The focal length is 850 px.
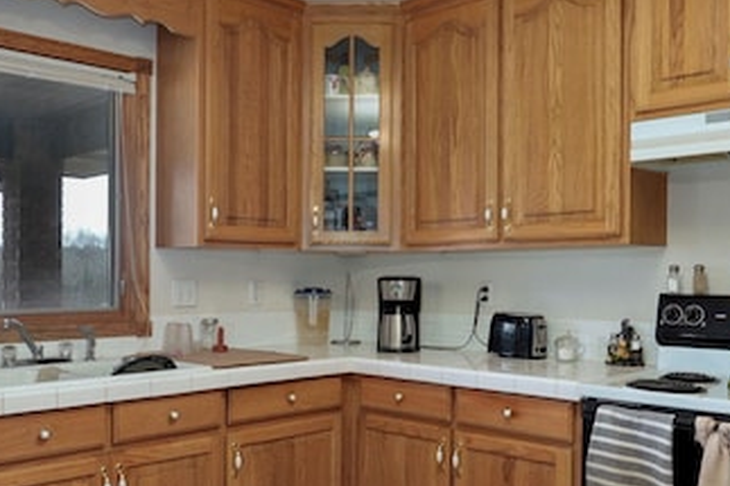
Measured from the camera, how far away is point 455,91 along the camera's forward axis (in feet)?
10.9

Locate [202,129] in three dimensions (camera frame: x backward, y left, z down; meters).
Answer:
(-3.19, 0.61, -0.42)

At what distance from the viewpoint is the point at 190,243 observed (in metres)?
3.19

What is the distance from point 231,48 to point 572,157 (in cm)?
135

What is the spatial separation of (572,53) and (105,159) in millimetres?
1770

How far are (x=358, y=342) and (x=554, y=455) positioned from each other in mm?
1410

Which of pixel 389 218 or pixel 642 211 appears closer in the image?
pixel 642 211

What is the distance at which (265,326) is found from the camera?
3694 mm

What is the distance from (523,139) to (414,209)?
1.85 feet

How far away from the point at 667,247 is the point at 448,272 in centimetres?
99

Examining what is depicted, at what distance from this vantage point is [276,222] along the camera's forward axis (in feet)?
11.2

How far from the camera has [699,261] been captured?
293 cm

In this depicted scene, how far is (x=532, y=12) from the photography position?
3.08 meters

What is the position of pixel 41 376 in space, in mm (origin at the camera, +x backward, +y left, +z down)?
(-2822, 1085, 450)

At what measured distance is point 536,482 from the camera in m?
2.64

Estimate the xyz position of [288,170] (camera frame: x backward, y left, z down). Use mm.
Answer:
(-3471, 312, -291)

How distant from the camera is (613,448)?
2.37 meters

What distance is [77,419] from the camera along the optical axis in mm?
2421

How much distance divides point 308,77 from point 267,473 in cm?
160

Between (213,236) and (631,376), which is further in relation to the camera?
(213,236)
